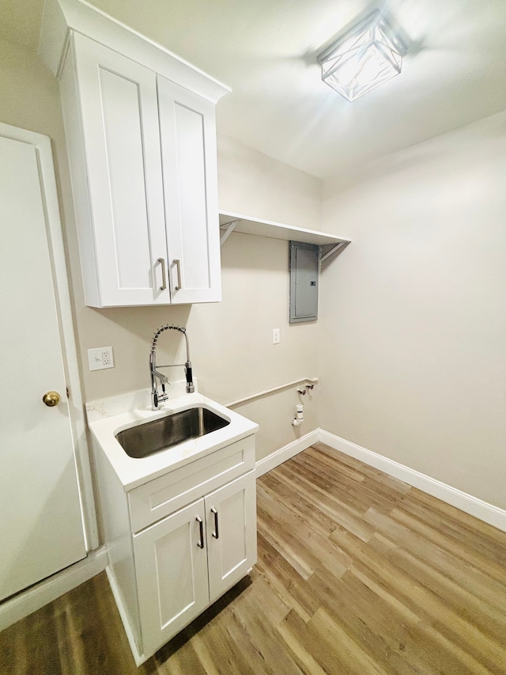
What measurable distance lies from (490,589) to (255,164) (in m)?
2.88

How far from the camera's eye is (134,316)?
4.79ft

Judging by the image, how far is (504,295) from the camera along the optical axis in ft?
5.30

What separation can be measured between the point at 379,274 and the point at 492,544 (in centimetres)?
190

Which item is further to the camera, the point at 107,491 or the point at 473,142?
the point at 473,142

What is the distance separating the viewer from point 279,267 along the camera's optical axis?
7.17 feet

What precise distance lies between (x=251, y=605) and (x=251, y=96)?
2581mm

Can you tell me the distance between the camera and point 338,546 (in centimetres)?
162

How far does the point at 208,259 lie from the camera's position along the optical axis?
138 centimetres

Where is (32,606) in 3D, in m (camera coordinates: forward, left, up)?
(1.31, 1.08, -1.32)

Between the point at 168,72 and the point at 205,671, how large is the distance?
249cm

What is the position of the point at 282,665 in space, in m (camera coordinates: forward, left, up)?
(1.09, -0.12, -1.35)

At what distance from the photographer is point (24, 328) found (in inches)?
46.9

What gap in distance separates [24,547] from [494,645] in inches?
85.4

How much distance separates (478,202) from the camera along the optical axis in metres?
1.65

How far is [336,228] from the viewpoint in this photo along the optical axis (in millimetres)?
2391

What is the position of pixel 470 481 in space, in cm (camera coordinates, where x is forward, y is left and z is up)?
(184, -150, -100)

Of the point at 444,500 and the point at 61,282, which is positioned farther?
the point at 444,500

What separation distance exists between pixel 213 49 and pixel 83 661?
104 inches

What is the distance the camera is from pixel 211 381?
1.88 metres

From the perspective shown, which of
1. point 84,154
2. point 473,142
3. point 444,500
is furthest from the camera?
point 444,500

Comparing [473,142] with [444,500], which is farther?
[444,500]

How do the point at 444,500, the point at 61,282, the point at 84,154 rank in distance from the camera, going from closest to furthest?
the point at 84,154 < the point at 61,282 < the point at 444,500
